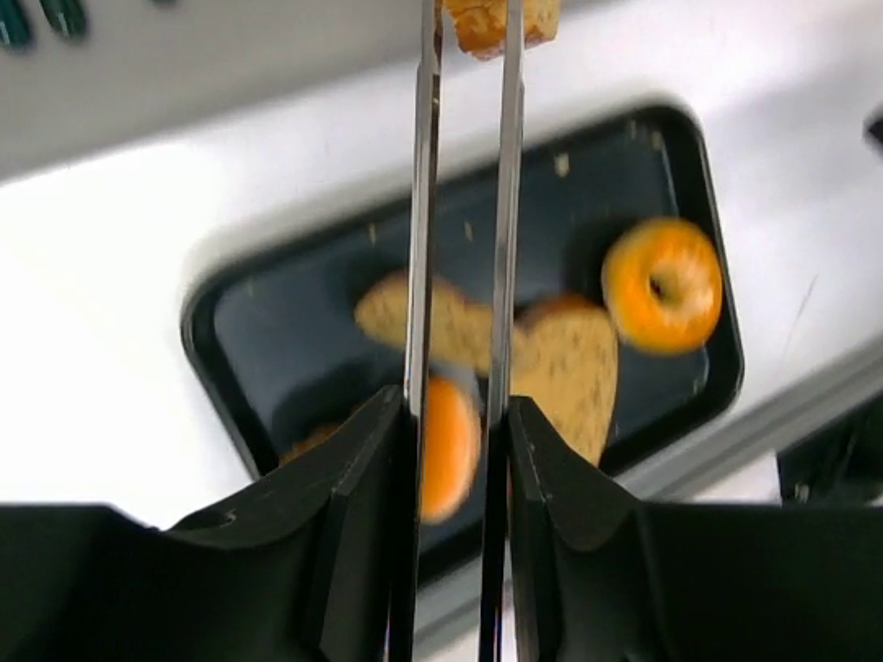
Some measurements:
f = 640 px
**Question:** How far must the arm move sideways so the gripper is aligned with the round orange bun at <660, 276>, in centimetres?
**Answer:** 12.2 cm right or so.

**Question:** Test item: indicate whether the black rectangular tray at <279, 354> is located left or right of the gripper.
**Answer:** I'm going with left.

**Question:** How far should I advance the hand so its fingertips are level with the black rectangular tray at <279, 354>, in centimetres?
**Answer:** Close to 13.6 cm.

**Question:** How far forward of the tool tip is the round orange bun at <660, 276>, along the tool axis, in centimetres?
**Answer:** 21.5 cm in the pointing direction.

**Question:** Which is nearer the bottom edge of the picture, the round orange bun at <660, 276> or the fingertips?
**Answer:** The fingertips are closer to the bottom edge than the round orange bun at <660, 276>.

